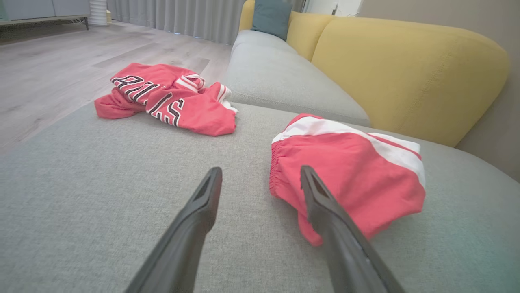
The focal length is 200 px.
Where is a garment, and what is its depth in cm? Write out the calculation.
Pixel: (367, 164)
Edges: (271, 169), (421, 209)
Span in the image = √((421 − 271)² + (209 − 169)²) = 155 px
True span ≈ 16.9 cm
Distance from the camera = focal length × true span / span in the image = 200 × 16.9 / 155 = 21.8 cm
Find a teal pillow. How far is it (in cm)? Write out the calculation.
Pixel: (271, 14)
Edges: (253, 15), (288, 21)
Span in the image = √((288 − 253)² + (21 − 15)²) = 36 px
True span ≈ 43.6 cm
Distance from the camera = focal length × true span / span in the image = 200 × 43.6 / 36 = 242.2 cm
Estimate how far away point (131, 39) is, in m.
2.291
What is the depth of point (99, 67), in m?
1.412
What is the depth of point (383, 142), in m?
0.241
